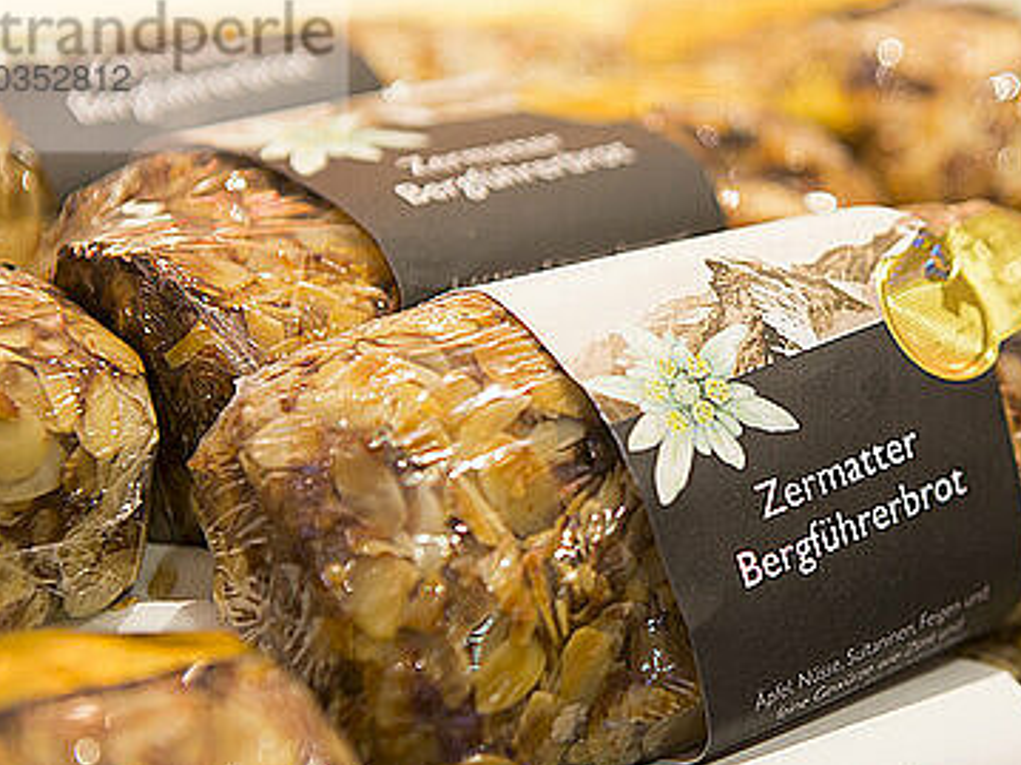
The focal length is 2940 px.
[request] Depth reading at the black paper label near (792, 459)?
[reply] 17.8 inches
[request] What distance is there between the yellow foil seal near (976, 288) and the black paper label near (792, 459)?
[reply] 2.3 inches
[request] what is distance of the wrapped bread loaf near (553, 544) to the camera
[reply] 17.2 inches
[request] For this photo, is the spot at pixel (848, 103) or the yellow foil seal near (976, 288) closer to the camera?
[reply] The yellow foil seal near (976, 288)
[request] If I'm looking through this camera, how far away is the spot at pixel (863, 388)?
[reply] 18.3 inches
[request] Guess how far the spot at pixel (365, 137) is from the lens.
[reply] 19.0 inches
